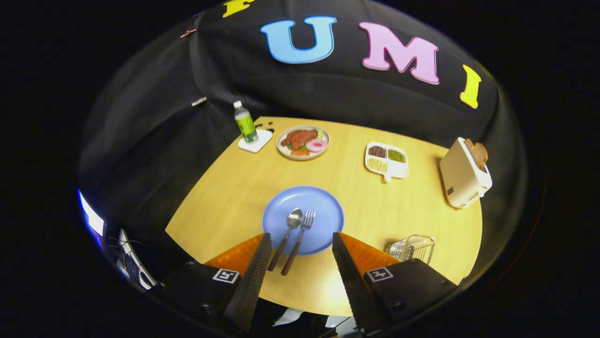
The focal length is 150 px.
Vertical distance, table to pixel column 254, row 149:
16 mm
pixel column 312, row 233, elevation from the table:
0 mm
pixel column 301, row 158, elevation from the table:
16 mm
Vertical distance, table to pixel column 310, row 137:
31 mm
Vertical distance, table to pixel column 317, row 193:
15 mm
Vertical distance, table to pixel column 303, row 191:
18 mm
